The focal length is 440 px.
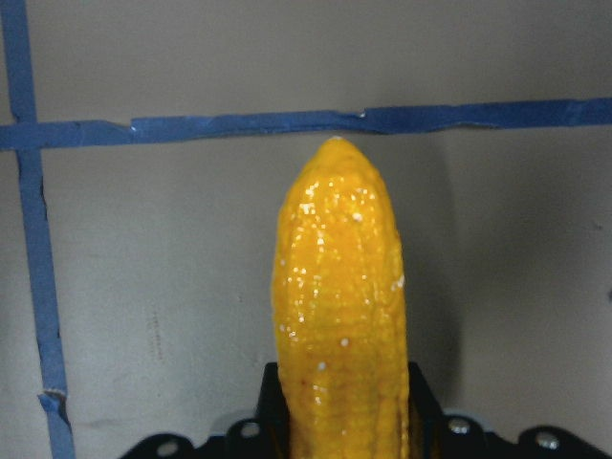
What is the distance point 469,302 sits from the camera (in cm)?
17.5

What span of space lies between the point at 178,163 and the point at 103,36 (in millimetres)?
54

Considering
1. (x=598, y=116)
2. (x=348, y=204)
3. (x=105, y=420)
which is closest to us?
(x=348, y=204)

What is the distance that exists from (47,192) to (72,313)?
0.049m

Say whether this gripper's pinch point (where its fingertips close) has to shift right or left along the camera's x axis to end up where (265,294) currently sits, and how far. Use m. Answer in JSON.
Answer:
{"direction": "left", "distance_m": 0.029}

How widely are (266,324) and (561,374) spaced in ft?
0.397

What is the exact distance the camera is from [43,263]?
17.6 cm

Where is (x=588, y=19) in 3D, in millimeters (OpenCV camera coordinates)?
(100, -75, 159)

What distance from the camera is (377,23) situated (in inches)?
6.34

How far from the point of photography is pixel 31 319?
179mm

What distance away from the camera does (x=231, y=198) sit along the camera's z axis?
171mm

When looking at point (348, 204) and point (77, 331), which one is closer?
point (348, 204)

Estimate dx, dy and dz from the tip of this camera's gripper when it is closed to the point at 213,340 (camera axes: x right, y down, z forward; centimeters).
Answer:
(-5.0, -1.4, 1.9)

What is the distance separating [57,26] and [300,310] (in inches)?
5.49

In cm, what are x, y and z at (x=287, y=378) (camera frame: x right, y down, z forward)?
(-0.7, 4.4, 12.9)

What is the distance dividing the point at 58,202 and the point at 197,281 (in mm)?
62

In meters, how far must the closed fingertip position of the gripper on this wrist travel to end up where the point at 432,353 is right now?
0.043

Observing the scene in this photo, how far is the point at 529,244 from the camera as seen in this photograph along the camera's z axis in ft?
0.561

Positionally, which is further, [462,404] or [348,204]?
[462,404]

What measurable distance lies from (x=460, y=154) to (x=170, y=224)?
0.376ft

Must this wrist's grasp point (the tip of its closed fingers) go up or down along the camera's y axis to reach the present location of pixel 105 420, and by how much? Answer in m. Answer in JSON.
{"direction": "down", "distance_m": 0.021}

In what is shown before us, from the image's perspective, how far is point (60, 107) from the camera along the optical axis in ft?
0.550

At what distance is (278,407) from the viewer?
0.127m

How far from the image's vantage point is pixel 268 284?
0.575ft

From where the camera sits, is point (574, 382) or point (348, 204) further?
point (574, 382)

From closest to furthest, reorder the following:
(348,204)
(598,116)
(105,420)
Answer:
(348,204) < (598,116) < (105,420)

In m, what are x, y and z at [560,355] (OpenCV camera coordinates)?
(0.100, 0.052, 0.177)
